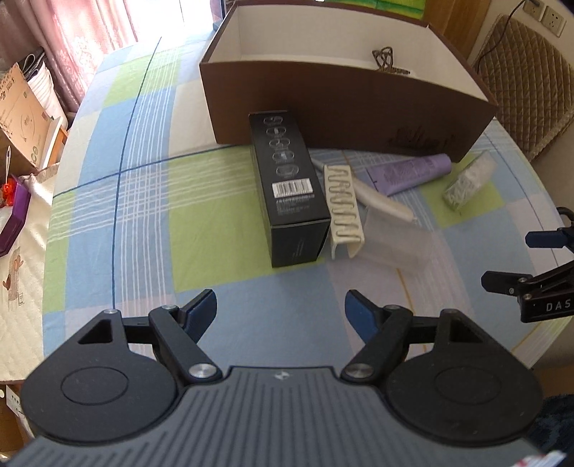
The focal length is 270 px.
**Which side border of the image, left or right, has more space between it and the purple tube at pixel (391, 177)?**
Left.

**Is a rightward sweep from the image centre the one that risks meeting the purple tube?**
Yes.

